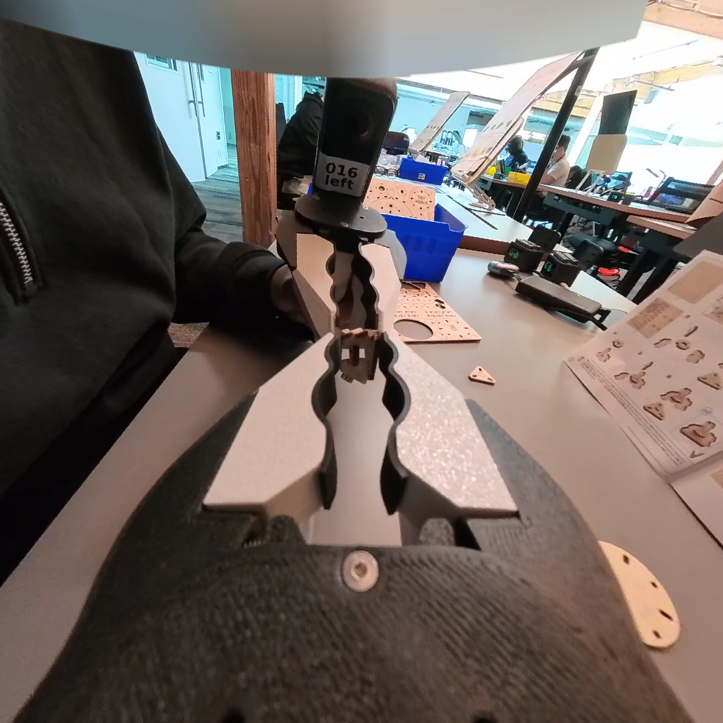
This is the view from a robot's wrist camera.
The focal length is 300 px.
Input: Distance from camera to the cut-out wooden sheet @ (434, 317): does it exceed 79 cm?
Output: No
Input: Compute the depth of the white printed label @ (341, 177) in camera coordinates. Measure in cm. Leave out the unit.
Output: 23.6
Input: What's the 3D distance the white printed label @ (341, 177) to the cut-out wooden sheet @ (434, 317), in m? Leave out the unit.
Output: 0.251
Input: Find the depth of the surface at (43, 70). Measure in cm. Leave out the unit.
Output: 17.8
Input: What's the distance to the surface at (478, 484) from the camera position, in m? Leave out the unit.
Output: 0.068
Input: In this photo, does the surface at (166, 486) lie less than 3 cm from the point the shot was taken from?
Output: No
